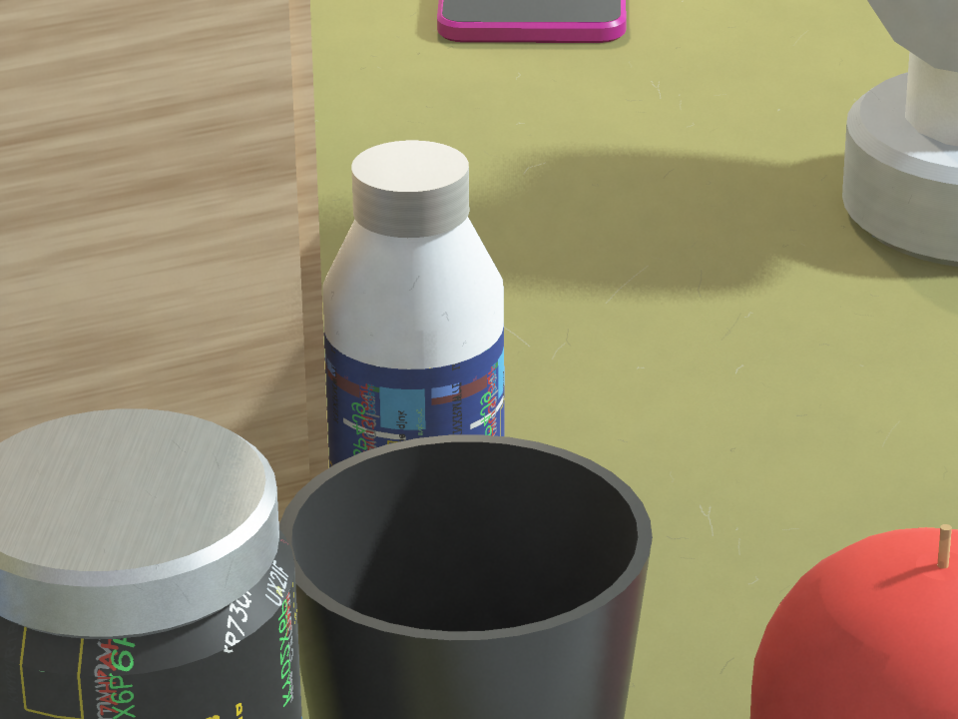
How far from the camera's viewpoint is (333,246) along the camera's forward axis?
3.151 feet

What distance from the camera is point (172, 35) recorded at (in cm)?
69.7

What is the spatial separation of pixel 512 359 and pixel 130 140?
21.8cm

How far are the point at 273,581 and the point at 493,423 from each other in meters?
0.221

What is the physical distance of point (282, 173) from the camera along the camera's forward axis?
72.7 cm

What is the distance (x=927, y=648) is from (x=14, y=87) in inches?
9.70

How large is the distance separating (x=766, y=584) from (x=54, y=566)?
0.978 ft

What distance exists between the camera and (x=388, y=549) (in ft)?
2.140

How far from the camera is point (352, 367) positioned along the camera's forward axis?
76.0 cm

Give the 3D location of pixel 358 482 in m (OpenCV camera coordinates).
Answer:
(-0.026, 0.027, 0.642)

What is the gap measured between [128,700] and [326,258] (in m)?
0.423

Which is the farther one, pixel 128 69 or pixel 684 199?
pixel 684 199

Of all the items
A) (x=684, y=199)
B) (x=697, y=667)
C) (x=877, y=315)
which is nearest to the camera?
(x=697, y=667)

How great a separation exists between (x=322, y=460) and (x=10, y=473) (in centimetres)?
22.0

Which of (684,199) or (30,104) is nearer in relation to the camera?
(30,104)

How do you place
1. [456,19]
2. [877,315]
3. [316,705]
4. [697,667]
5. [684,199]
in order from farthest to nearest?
[456,19] > [684,199] > [877,315] > [697,667] > [316,705]

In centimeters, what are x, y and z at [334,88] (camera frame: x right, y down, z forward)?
(-5.2, -9.8, 106.8)

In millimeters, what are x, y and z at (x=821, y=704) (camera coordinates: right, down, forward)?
(76, 76, 647)

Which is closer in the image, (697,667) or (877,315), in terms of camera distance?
(697,667)

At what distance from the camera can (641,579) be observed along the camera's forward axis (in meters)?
0.606

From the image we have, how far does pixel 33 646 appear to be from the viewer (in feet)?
1.778

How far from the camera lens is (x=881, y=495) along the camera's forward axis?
2.709 feet

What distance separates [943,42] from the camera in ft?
2.997
